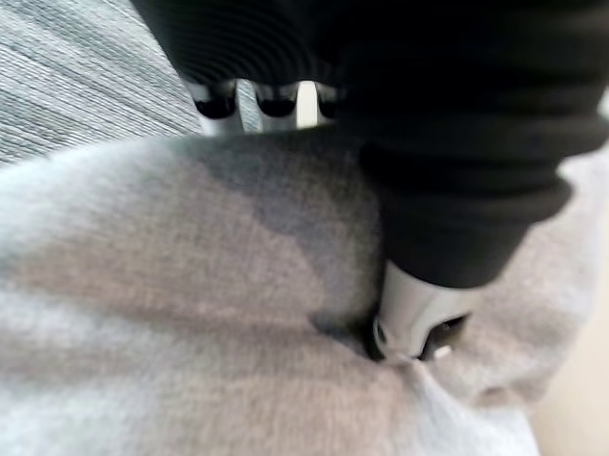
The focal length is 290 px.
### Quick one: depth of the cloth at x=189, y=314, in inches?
4 in or so.

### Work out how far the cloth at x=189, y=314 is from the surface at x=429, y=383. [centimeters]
About 9 cm apart.

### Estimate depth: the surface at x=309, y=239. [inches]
It's 4 in away.

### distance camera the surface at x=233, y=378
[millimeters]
I'd say 92 mm.

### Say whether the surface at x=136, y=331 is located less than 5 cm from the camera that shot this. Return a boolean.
false

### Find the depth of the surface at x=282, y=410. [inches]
About 4 in.

